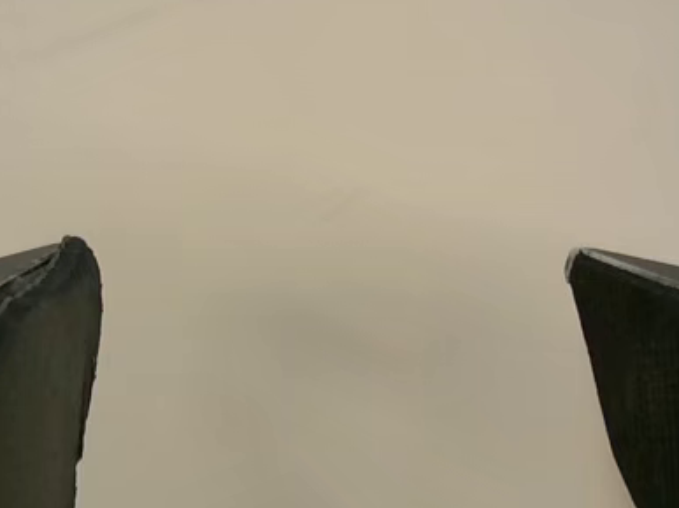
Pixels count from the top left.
- What's the distance from my viewpoint to pixel (657, 372)? Use a full sentence.
- Pixel (657, 372) is at a depth of 78 millimetres.
- Judging from the image, how far is pixel (637, 361) from pixel (657, 372)? Use a full sentence.
- The segment joining pixel (637, 361) and pixel (657, 372) has a length of 4 millimetres.
- Estimate the camera's range to pixel (637, 361). Use a full sentence.
- From where the picture was taken, pixel (637, 361) is about 82 millimetres away.
- Please compare pixel (620, 281) and pixel (28, 338) and say which is nearer to the camera. Use a full sentence.
- Of pixel (620, 281) and pixel (28, 338), the lower depth value goes to pixel (28, 338).
- What depth would a depth sensor at the camera report for pixel (643, 352)? Use a full sentence.
- Pixel (643, 352) sits 81 millimetres from the camera.
- Depth estimate for pixel (44, 307), please. Use a full sentence.
- Looking through the camera, pixel (44, 307) is about 71 millimetres away.
